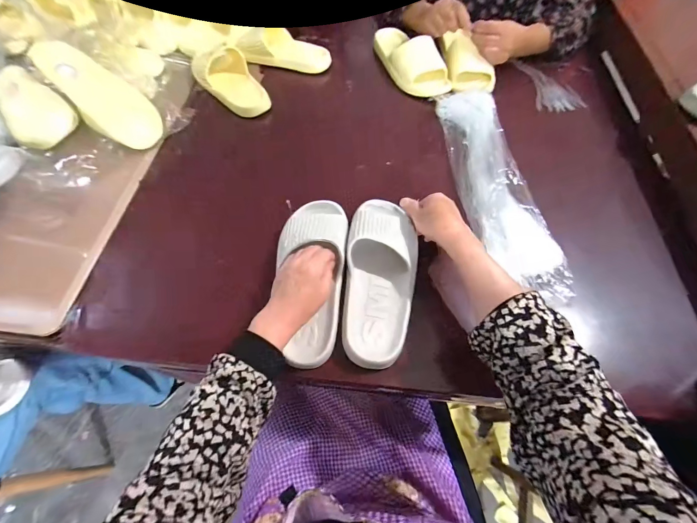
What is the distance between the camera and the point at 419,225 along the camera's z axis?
45.9 centimetres

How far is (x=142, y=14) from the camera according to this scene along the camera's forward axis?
0.786 m

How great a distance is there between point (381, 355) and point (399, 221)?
0.673 ft

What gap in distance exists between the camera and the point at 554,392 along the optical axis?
29.7 cm

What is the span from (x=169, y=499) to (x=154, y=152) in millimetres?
585

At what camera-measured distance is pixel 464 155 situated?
23.38 inches

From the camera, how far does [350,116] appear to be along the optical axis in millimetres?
698

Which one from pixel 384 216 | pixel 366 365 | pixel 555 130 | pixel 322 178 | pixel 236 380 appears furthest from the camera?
pixel 555 130

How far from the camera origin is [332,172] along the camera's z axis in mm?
655

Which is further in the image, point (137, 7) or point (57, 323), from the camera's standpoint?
point (137, 7)

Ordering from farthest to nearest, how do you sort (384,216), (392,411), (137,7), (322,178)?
1. (137,7)
2. (322,178)
3. (392,411)
4. (384,216)

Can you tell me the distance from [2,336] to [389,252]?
0.598 metres

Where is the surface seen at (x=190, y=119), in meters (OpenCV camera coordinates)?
(-0.332, -0.298, 0.653)

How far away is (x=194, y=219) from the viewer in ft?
1.881

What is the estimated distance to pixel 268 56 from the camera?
0.720 meters

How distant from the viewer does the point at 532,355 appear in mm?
315

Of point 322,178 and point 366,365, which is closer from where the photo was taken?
point 366,365

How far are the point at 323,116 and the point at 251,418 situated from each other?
0.618 meters

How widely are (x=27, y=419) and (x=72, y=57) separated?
0.701 meters

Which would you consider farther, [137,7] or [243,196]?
[137,7]

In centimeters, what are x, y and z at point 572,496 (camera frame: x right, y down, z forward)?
(16.3, 17.1, 22.6)

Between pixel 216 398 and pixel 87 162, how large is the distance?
49.7 centimetres

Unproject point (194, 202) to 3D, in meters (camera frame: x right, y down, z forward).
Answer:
(-0.290, -0.112, 0.584)
